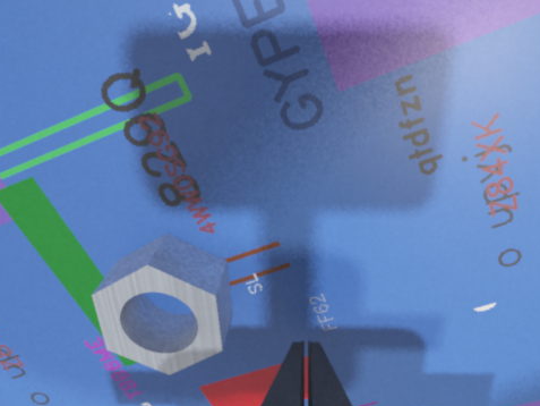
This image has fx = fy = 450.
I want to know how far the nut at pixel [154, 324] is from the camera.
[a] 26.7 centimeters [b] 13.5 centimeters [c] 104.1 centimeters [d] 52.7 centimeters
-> [b] 13.5 centimeters
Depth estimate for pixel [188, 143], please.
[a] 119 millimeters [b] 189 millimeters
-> [a] 119 millimeters
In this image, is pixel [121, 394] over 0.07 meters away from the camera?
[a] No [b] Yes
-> [b] Yes
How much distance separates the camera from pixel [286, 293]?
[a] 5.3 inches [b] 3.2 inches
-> [a] 5.3 inches
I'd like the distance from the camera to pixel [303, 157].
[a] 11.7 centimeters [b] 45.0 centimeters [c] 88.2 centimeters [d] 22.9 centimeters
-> [a] 11.7 centimeters
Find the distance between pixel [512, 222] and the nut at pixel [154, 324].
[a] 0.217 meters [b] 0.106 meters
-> [b] 0.106 meters
